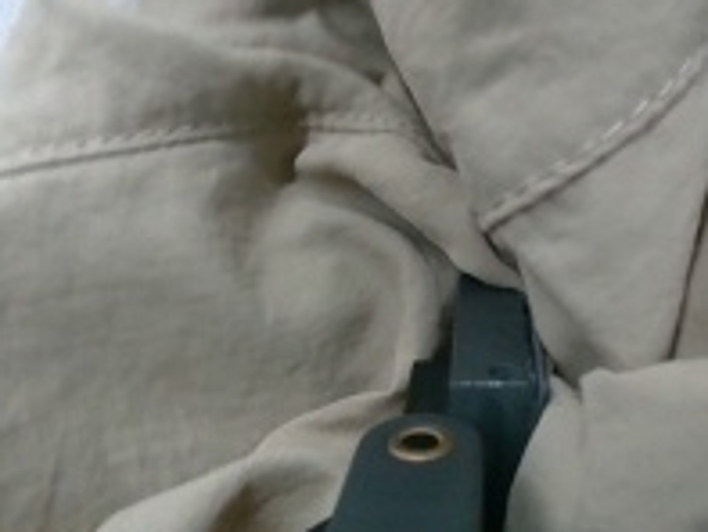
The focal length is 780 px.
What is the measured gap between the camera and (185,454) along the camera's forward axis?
103 mm

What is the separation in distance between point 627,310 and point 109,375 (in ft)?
0.21

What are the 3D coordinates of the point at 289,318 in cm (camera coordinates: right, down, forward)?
(-0.8, 0.7, 10.3)

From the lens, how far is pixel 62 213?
0.337 feet

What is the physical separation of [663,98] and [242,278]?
5.8 centimetres

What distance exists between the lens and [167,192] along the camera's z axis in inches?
4.13

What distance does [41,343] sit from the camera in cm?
10.4

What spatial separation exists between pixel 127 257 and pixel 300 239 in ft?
0.07

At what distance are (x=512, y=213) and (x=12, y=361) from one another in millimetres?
65

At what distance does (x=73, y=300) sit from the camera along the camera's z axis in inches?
4.07

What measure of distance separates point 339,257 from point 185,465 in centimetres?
3.2

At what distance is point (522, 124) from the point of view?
7.5 cm

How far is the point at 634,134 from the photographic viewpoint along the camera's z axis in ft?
0.23

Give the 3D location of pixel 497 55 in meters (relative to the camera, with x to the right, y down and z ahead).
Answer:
(0.014, -0.021, 0.075)

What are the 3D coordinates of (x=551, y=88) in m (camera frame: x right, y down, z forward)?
(0.019, -0.017, 0.073)

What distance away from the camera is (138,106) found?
104 mm

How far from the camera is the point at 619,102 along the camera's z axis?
70 mm
